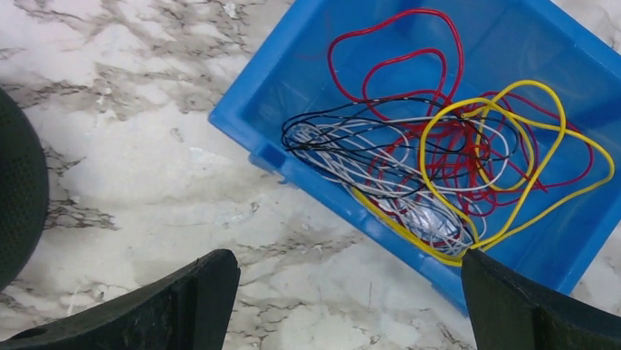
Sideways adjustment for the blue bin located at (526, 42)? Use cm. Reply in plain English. Approximately 10 centimetres right.
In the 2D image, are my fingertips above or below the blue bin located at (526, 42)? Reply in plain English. In the 2D image, the fingertips are below the blue bin located at (526, 42).
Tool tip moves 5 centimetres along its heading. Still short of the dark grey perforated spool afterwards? yes
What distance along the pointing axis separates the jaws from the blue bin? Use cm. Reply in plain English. 13 centimetres more.
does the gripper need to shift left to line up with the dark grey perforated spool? yes
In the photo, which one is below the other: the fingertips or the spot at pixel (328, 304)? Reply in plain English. In the photo, the spot at pixel (328, 304) is below the fingertips.
